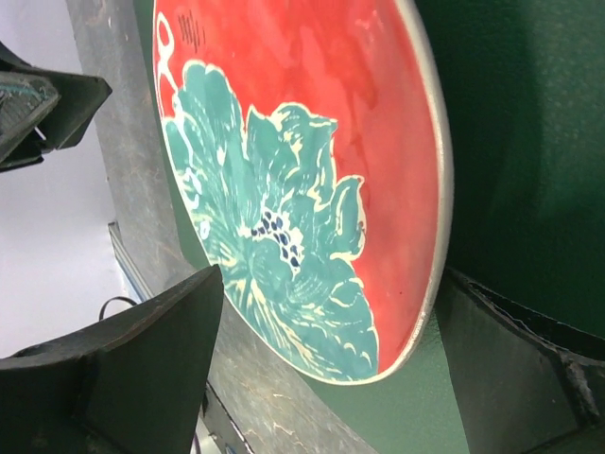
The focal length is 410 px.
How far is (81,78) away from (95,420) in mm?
301

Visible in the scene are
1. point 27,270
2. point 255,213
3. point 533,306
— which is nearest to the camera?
point 533,306

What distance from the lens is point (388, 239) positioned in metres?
0.14

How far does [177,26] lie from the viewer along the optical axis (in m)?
0.22

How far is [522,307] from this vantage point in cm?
9.6

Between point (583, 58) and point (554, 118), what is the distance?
0.01 m

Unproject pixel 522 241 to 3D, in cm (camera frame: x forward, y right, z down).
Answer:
(11.8, 6.6, 0.4)

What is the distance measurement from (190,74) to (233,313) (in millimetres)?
205

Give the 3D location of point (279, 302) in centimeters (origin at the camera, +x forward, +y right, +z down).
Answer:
(22.3, -1.2, 4.1)

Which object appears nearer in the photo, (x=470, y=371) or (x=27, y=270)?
(x=470, y=371)

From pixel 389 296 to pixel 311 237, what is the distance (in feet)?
0.18

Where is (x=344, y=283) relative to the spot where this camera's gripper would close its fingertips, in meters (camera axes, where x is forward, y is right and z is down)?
(0.027, 0.009, 0.007)

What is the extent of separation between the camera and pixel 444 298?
13.1cm

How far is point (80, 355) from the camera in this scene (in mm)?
73

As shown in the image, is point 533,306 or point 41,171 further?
point 41,171

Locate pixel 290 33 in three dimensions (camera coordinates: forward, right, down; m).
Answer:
(0.162, -0.004, -0.076)

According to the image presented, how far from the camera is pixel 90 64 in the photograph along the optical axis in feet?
1.69

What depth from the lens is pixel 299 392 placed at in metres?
0.30

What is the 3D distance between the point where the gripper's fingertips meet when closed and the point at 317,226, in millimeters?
40

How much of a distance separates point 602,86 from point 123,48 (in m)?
0.40

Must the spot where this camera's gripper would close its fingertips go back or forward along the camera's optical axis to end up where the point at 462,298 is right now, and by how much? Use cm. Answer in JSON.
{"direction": "back", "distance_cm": 3.7}

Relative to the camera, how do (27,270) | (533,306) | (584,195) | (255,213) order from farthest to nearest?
(27,270)
(255,213)
(533,306)
(584,195)

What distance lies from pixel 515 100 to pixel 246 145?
14.0 centimetres

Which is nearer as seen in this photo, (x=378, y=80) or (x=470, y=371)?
(x=470, y=371)

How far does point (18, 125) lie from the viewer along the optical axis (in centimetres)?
27.6

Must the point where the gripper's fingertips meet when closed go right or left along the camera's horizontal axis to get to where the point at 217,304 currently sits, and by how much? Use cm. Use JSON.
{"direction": "left", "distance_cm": 3.8}

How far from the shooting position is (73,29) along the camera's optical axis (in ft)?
1.75
